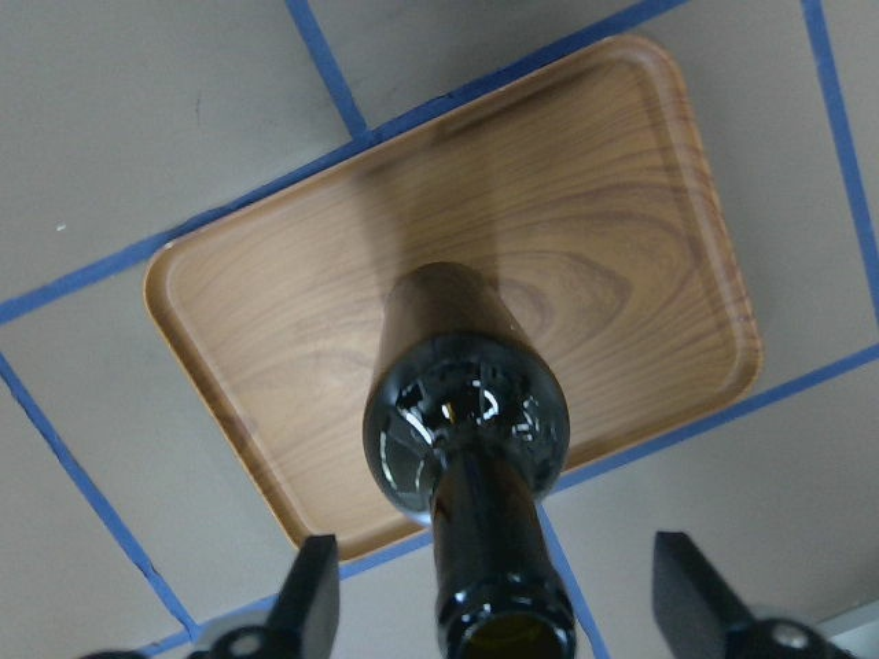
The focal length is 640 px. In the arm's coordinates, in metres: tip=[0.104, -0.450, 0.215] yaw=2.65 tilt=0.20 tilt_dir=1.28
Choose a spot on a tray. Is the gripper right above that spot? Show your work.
Tray: pixel (566, 186)
Going straight down, the gripper lands at: (492, 559)
Offset right in the image ≈ 0.066 m
Offset up in the image ≈ 0.076 m
Image right, in the arm's axes = (cos(yaw), sin(yaw)) = (cos(2.65), sin(2.65)) = (-0.882, 0.472)
Image up, in the arm's axes = (-sin(yaw), cos(yaw)) = (-0.472, -0.882)
Move = offset right × image right + offset up × image up = 0.066 × (-0.882, 0.472) + 0.076 × (-0.472, -0.882) = (-0.094, -0.036) m
Target = tip + move = (0.104, -0.450) + (-0.094, -0.036) = (0.010, -0.486) m
Distance to move = √((-0.094)² + (-0.036)²) = 0.101 m
Lined up (within 0.02 m)? 0.101 ≥ 0.02, so no
